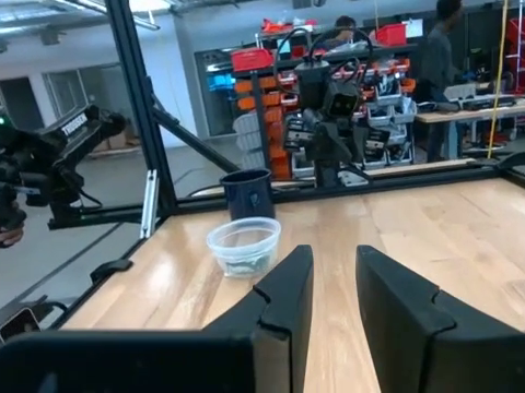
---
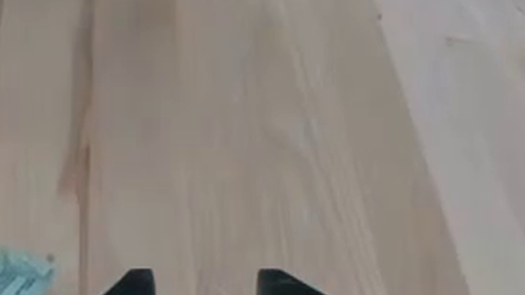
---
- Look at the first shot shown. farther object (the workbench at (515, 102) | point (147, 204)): The workbench at (515, 102)
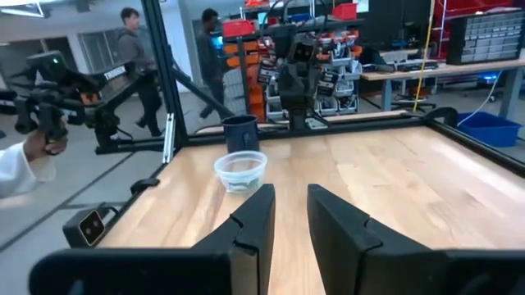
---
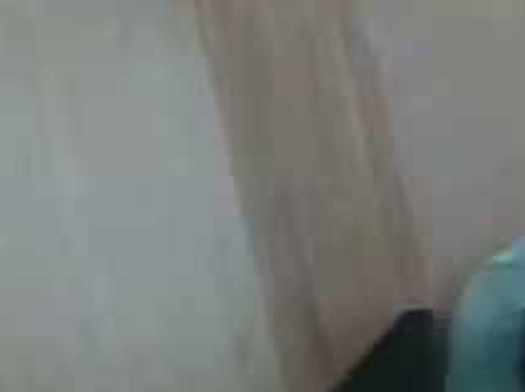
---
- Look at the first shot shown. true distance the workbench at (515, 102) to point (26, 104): 238.5 in
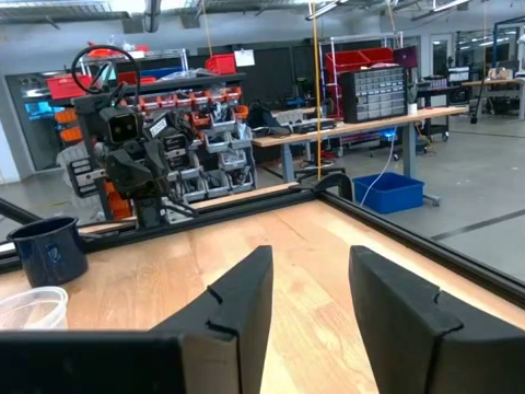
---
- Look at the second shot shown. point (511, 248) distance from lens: 13.5 in
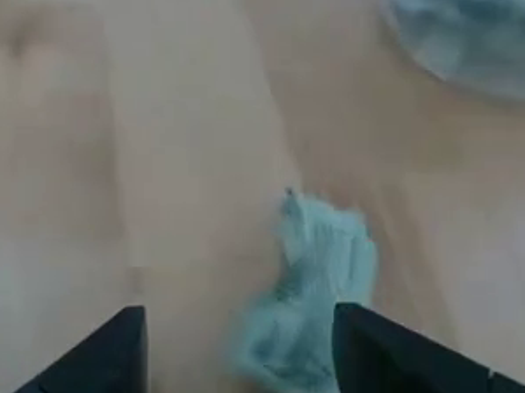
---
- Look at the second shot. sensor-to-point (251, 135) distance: 12.5 in
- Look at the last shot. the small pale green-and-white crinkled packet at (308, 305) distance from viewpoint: 4.7 in
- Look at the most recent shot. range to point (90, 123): 5.9 in
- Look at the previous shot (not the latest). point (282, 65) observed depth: 183.6 in
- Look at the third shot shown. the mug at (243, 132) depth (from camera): 26.1 in
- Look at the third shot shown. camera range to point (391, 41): 161.8 in
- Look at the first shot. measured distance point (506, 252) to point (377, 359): 17.8 in
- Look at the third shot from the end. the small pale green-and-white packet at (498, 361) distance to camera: 4.1 in
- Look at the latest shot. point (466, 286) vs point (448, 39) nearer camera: Point (466, 286)
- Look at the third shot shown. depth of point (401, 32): 155.2 in
